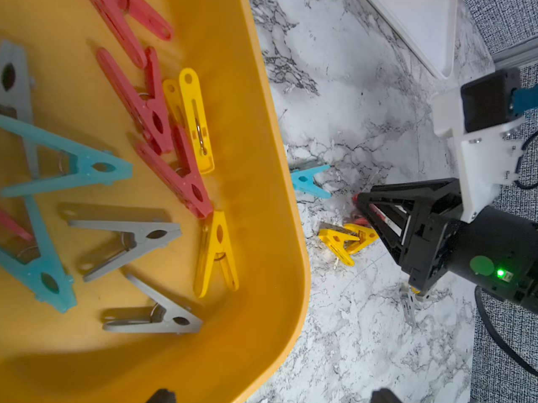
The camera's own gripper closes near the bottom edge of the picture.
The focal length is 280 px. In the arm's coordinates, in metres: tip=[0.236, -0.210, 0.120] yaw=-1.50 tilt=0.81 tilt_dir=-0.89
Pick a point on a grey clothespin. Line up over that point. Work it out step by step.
Grey clothespin: at (151, 234)
Spot straight below the gripper: (161, 327)
Gap right in the image ≈ -0.005 m
Gap up in the image ≈ 0.052 m
Image right, in the arm's axes = (cos(yaw), sin(yaw)) = (cos(-1.50), sin(-1.50)) = (0.071, -0.997)
Image up, in the arm's axes = (-sin(yaw), cos(yaw)) = (0.997, 0.071)
Move = gap right × image right + gap up × image up = -0.005 × (0.071, -0.997) + 0.052 × (0.997, 0.071) = (0.051, 0.009) m
Goal = tip + move = (0.236, -0.210) + (0.051, 0.009) = (0.287, -0.201) m
Length of the move = √(0.051² + 0.009²) = 0.052 m
Lined up before moving (within 0.02 m)? 0.052 ≥ 0.02, so no
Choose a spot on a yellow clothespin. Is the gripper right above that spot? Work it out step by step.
Yellow clothespin: at (215, 243)
Spot straight below the gripper: (161, 327)
Gap right in the image ≈ 0.035 m
Gap up in the image ≈ 0.046 m
Image right, in the arm's axes = (cos(yaw), sin(yaw)) = (cos(-1.50), sin(-1.50)) = (0.071, -0.997)
Image up, in the arm's axes = (-sin(yaw), cos(yaw)) = (0.997, 0.071)
Move = gap right × image right + gap up × image up = 0.035 × (0.071, -0.997) + 0.046 × (0.997, 0.071) = (0.048, -0.032) m
Goal = tip + move = (0.236, -0.210) + (0.048, -0.032) = (0.284, -0.242) m
Length of the move = √(0.048² + (-0.032)²) = 0.058 m
Lined up (within 0.02 m)? 0.058 ≥ 0.02, so no
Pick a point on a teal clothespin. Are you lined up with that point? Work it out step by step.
Teal clothespin: at (42, 275)
Spot straight below the gripper: (161, 327)
Gap right in the image ≈ -0.055 m
Gap up in the image ≈ 0.035 m
Image right, in the arm's axes = (cos(yaw), sin(yaw)) = (cos(-1.50), sin(-1.50)) = (0.071, -0.997)
Image up, in the arm's axes = (-sin(yaw), cos(yaw)) = (0.997, 0.071)
Move = gap right × image right + gap up × image up = -0.055 × (0.071, -0.997) + 0.035 × (0.997, 0.071) = (0.031, 0.057) m
Goal = tip + move = (0.236, -0.210) + (0.031, 0.057) = (0.267, -0.153) m
Length of the move = √(0.031² + 0.057²) = 0.065 m
Lined up (within 0.02 m)? 0.065 ≥ 0.02, so no
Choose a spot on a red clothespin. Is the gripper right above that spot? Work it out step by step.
Red clothespin: at (131, 3)
Spot straight below the gripper: (161, 327)
Gap right in the image ≈ -0.014 m
Gap up in the image ≈ 0.167 m
Image right, in the arm's axes = (cos(yaw), sin(yaw)) = (cos(-1.50), sin(-1.50)) = (0.071, -0.997)
Image up, in the arm's axes = (-sin(yaw), cos(yaw)) = (0.997, 0.071)
Move = gap right × image right + gap up × image up = -0.014 × (0.071, -0.997) + 0.167 × (0.997, 0.071) = (0.166, 0.026) m
Goal = tip + move = (0.236, -0.210) + (0.166, 0.026) = (0.402, -0.184) m
Length of the move = √(0.166² + 0.026²) = 0.168 m
Lined up (within 0.02 m)? 0.168 ≥ 0.02, so no
